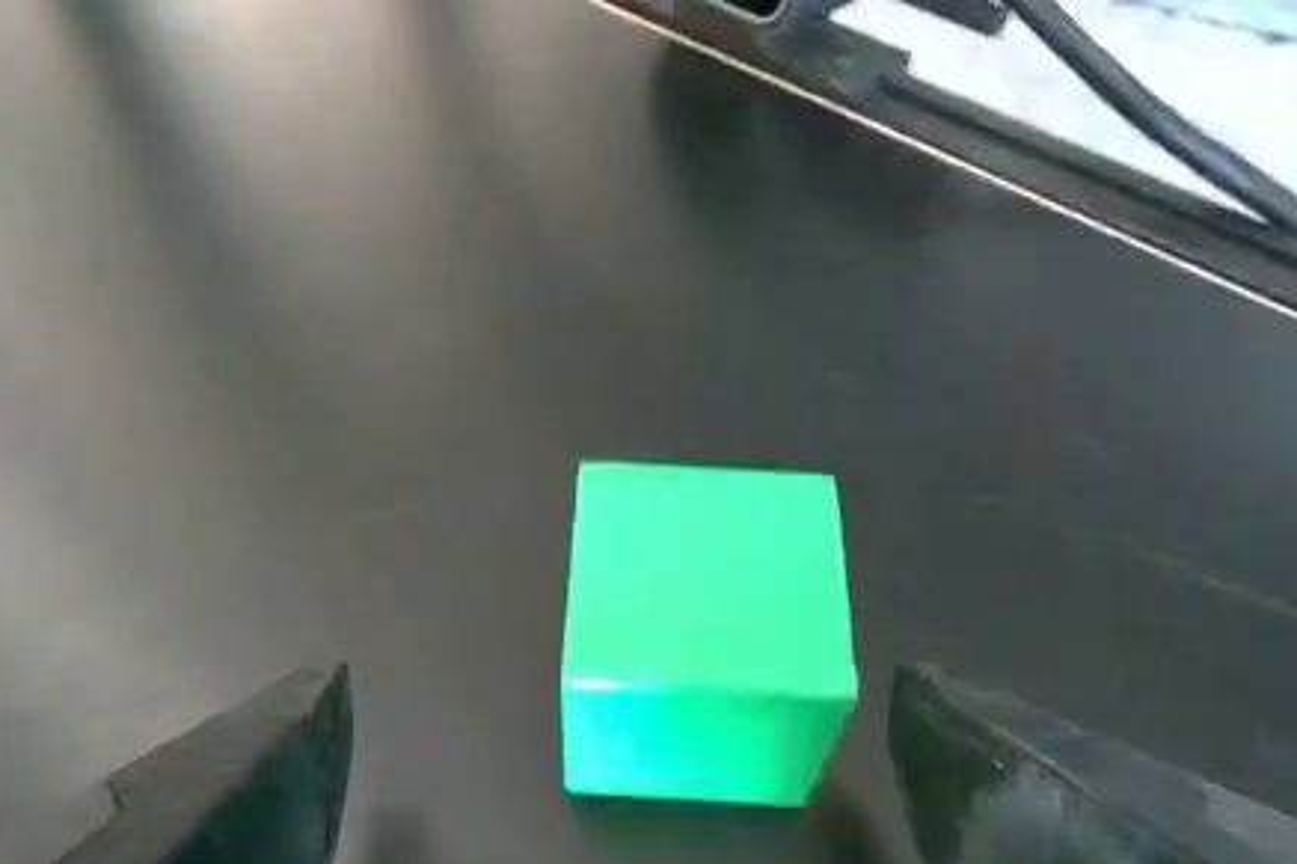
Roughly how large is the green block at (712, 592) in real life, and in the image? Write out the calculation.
Actual span: about 4.0 cm
Edges: (702, 803), (719, 468)
Span in the image = sqrt((719 - 702)^2 + (803 - 468)^2) = 335 px
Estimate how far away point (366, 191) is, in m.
0.201
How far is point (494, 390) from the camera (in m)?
0.164
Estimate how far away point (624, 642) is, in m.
0.098
